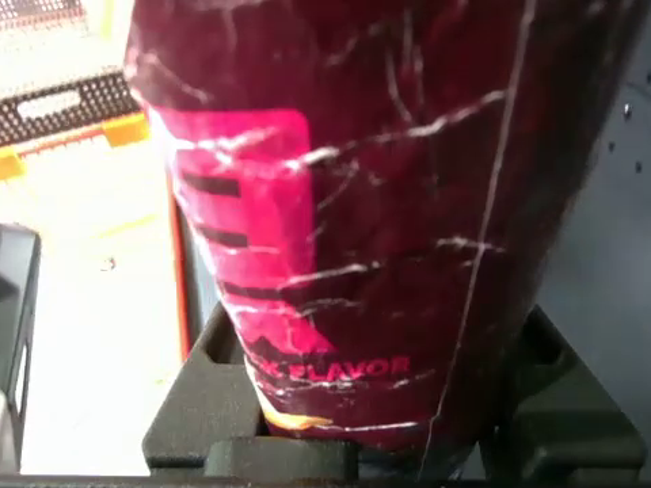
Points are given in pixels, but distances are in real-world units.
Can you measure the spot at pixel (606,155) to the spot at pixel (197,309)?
Estimated: 11.8 inches.
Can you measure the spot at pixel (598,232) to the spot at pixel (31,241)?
Estimated: 21.3 inches.
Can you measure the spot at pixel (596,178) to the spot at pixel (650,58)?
Estimated: 3.4 inches.
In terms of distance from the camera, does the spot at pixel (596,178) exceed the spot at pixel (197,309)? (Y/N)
Y
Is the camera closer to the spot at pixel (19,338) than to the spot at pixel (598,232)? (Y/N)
N
